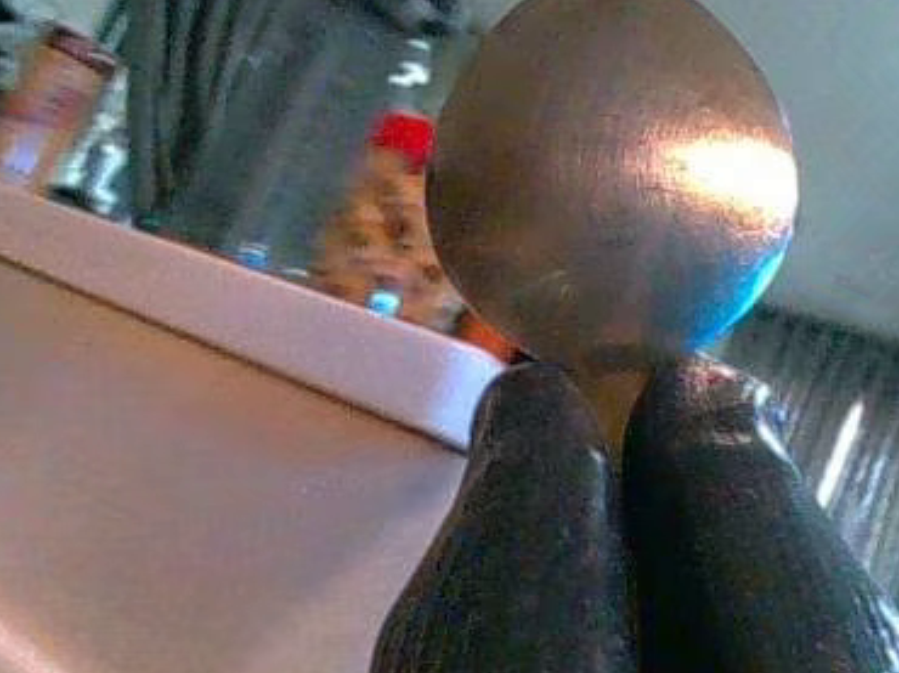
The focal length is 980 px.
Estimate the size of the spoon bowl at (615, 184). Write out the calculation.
True size ~ 4.4 cm
Edge pixels: (477, 46), (743, 312)
Apparent size = sqrt((743 - 477)**2 + (312 - 46)**2) = 376 px
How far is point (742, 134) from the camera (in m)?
0.107
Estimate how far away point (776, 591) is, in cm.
6.2
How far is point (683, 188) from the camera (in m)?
0.104
